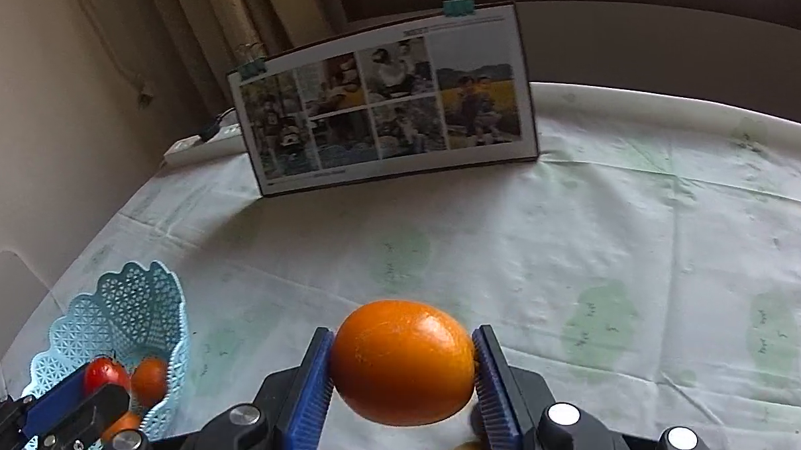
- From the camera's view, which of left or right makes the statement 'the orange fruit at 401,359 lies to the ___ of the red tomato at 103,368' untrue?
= left
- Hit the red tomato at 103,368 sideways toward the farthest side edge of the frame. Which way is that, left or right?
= right
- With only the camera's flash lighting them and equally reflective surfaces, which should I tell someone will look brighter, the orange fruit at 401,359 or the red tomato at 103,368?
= the orange fruit
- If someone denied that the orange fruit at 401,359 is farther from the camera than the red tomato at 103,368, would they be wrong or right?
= right
